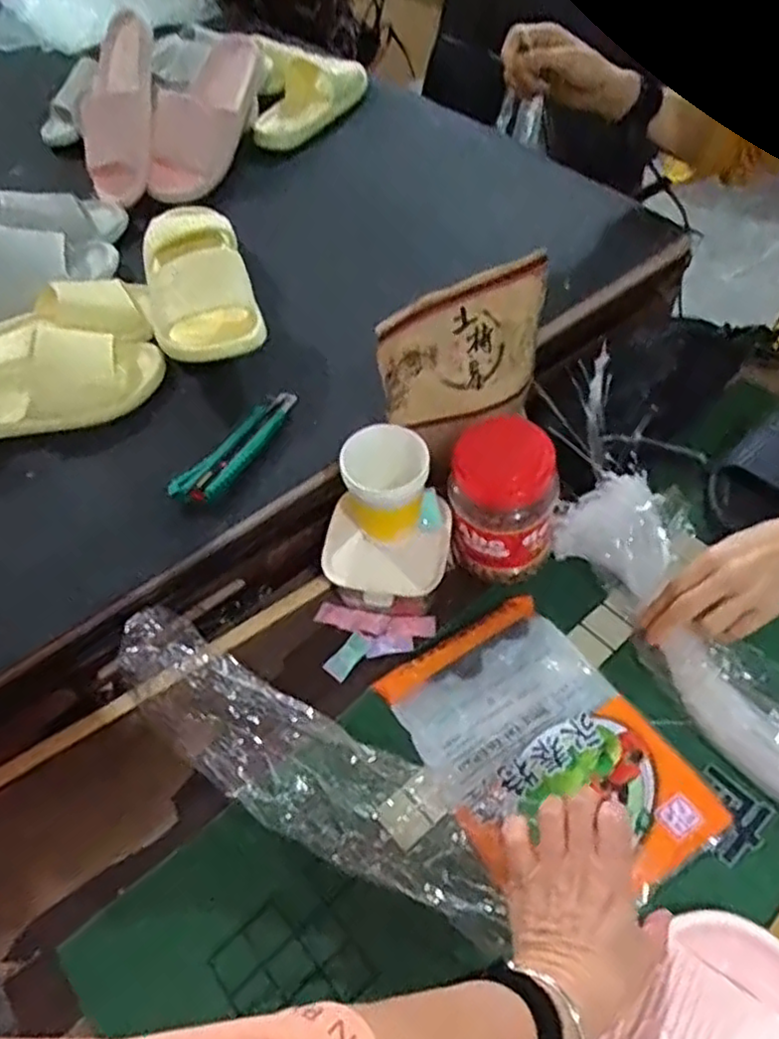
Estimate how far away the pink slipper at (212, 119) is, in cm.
98.1
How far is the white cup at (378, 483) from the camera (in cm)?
61.9
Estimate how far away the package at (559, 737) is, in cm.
56.7
